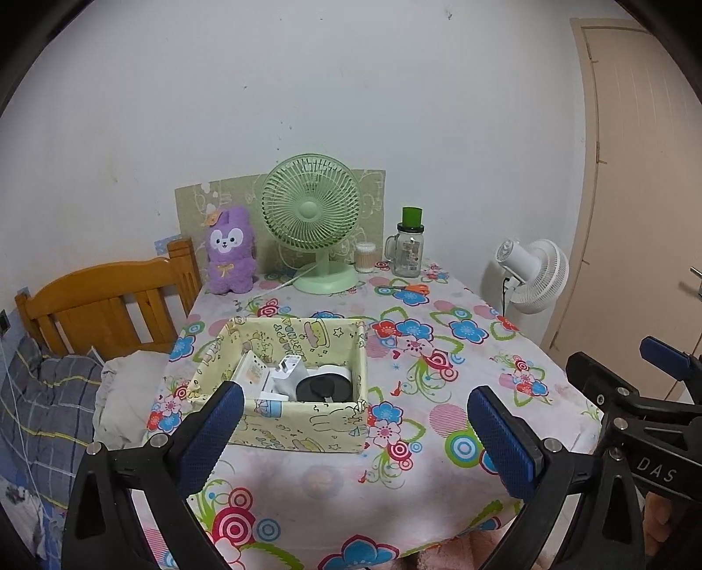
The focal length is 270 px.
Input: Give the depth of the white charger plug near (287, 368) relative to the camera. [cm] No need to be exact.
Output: Looks like 33 cm.
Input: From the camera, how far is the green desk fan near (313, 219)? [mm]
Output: Its depth is about 509 mm.
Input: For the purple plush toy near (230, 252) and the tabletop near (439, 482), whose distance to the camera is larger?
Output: Looks like the purple plush toy.
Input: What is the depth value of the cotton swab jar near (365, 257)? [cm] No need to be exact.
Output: Looks like 73 cm.
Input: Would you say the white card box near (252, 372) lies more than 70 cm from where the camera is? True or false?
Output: False
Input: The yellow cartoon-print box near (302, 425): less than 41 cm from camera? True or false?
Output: True
